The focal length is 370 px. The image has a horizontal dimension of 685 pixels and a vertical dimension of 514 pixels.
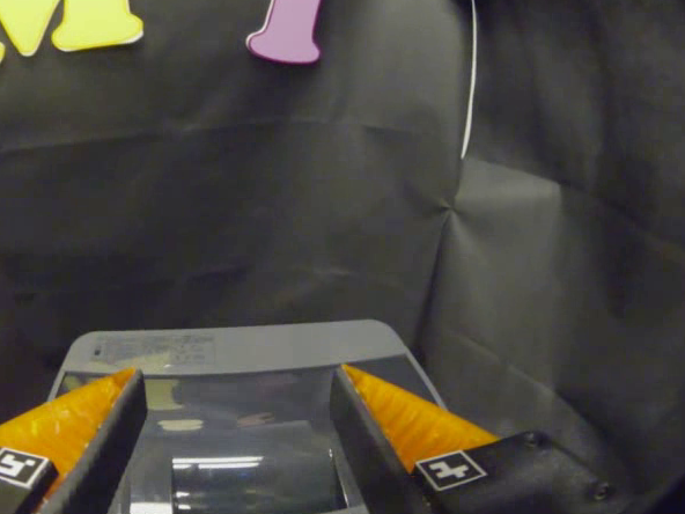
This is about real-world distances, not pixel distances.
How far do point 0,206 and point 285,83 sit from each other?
584mm

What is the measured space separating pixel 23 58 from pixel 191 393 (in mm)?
605

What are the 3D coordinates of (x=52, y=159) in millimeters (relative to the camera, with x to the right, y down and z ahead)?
(-468, -183, 456)

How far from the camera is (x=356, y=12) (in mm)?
543

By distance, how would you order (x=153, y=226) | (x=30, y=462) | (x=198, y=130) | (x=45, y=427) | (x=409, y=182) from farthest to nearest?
(x=409, y=182) > (x=153, y=226) > (x=198, y=130) > (x=45, y=427) > (x=30, y=462)

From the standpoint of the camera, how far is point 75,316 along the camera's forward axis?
2.108 feet

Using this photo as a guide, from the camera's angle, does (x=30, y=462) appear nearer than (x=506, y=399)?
Yes

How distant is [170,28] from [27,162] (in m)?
0.36

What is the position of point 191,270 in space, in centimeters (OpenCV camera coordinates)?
(-30.5, 3.4, 71.6)

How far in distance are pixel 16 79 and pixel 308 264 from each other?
71.3cm

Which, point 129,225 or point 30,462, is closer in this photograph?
point 30,462

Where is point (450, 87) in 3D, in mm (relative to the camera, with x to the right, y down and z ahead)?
(220, -344, 601)

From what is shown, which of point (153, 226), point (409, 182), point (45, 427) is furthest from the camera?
point (409, 182)

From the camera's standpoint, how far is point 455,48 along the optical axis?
566mm

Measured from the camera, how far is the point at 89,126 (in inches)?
18.11

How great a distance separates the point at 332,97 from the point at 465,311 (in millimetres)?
521

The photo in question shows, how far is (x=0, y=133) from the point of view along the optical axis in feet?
1.24

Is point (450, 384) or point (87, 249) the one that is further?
point (450, 384)

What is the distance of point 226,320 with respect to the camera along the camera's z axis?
0.83 meters

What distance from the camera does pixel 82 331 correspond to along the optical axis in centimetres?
67.2

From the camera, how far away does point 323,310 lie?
0.86 meters

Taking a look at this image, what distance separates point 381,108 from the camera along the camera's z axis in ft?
2.11

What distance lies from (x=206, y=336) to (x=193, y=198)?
386 mm
